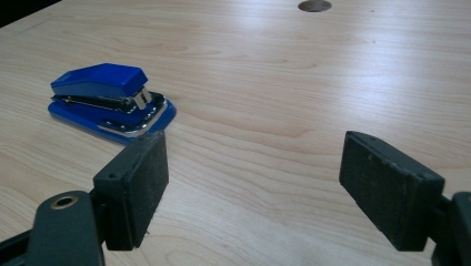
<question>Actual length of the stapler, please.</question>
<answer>118mm</answer>
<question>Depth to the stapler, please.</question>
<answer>214mm</answer>
